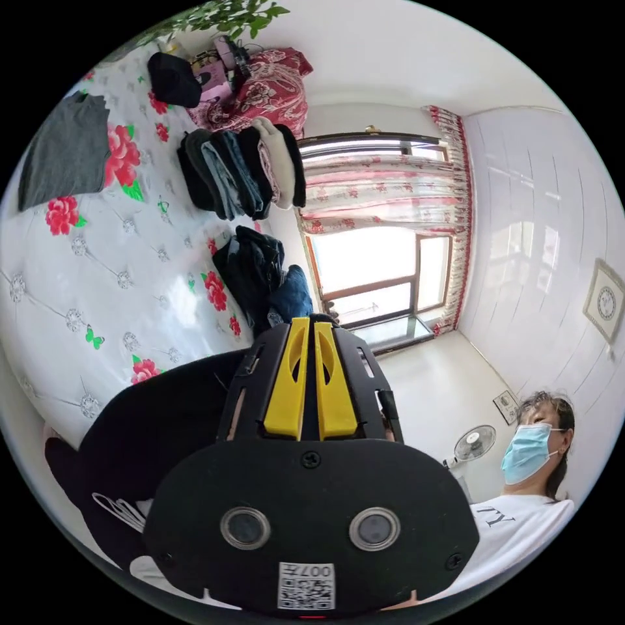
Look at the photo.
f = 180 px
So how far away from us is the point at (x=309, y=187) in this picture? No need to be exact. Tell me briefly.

1.6 metres from the camera.

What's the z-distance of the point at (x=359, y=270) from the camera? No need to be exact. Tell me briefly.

It's roughly 2.4 metres from the lens.

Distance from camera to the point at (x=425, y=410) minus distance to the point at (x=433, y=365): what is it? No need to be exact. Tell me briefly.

My estimate is -0.4 metres.

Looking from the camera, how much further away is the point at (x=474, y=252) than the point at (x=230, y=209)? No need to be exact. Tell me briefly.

Just about 1.4 metres.

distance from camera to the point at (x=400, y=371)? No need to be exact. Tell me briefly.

2.3 metres or so.

